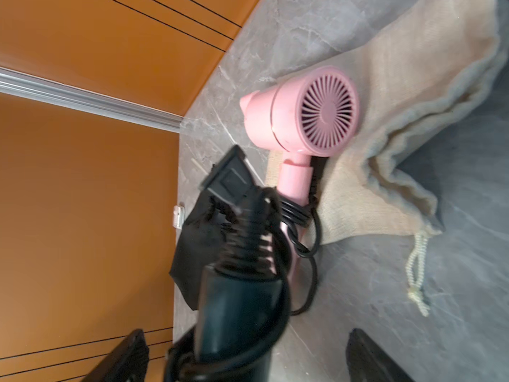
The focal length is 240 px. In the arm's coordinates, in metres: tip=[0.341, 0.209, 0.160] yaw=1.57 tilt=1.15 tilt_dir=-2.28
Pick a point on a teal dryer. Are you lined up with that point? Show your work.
Teal dryer: at (236, 371)
Where the gripper would land if it went straight down: (247, 342)
Offset right in the picture ~ 0.006 m (measured in the arm's xy plane; from this camera angle, the point appears left of the landing spot)
Offset up in the picture ~ -0.006 m
Picture right, in the arm's axes = (cos(yaw), sin(yaw)) = (cos(1.57), sin(1.57)) = (0.001, 1.000)
Picture up, in the arm's axes = (-sin(yaw), cos(yaw)) = (-1.000, 0.001)
Move = offset right * picture right + offset up * picture up = 0.006 * (0.001, 1.000) + (-0.006) * (-1.000, 0.001) = (0.006, 0.006) m
Goal = tip + move = (0.341, 0.209) + (0.006, 0.006) = (0.347, 0.215) m
Distance to move = sqrt(0.006**2 + 0.006**2) = 0.008 m
Lined up (within 0.02 m)? 0.008 < 0.02, so yes
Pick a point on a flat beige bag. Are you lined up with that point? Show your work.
Flat beige bag: at (394, 144)
Where the gripper would land if it went straight down: (247, 342)
Offset right in the picture ~ 0.018 m
Offset up in the picture ~ 0.091 m
Picture right, in the arm's axes = (cos(yaw), sin(yaw)) = (cos(1.57), sin(1.57)) = (0.001, 1.000)
Picture up, in the arm's axes = (-sin(yaw), cos(yaw)) = (-1.000, 0.001)
Move = offset right * picture right + offset up * picture up = 0.018 * (0.001, 1.000) + 0.091 * (-1.000, 0.001) = (-0.091, 0.018) m
Goal = tip + move = (0.341, 0.209) + (-0.091, 0.018) = (0.250, 0.227) m
Distance to move = sqrt((-0.091)**2 + 0.018**2) = 0.093 m
Lined up (within 0.02 m)? 0.093 >= 0.02, so no
